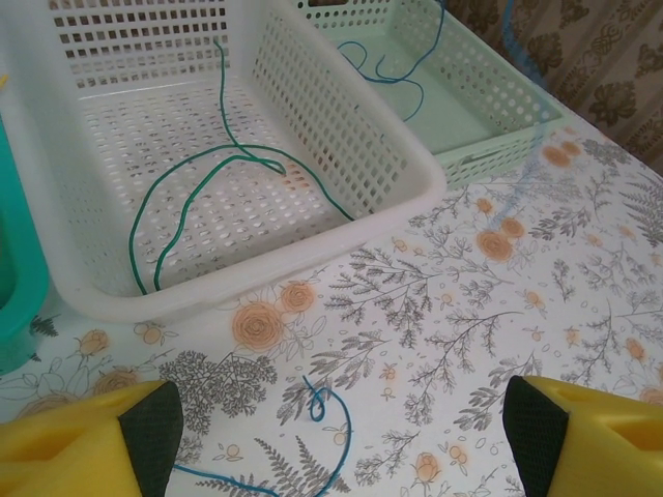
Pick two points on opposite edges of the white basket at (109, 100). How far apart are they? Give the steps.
Actual size: about 27.6 cm
Opposite edges: (17, 161), (434, 161)
Size in the image = 434 - 17 = 417 px
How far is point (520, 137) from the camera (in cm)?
40.6
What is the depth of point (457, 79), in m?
0.551
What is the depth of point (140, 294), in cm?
30.6
